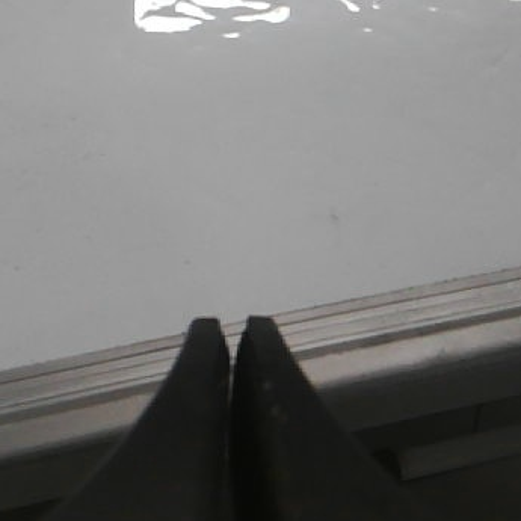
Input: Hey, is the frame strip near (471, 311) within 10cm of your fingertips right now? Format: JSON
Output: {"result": true}
